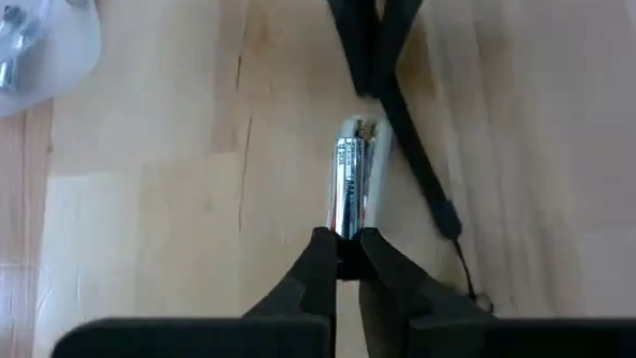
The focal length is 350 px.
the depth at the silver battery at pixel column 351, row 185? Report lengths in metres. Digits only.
0.113
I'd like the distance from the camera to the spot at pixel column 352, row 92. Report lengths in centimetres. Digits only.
16.4
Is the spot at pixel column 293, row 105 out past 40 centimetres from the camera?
No.
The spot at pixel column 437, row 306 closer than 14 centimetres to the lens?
Yes.
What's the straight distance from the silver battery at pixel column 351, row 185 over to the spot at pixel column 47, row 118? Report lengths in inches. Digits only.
6.2
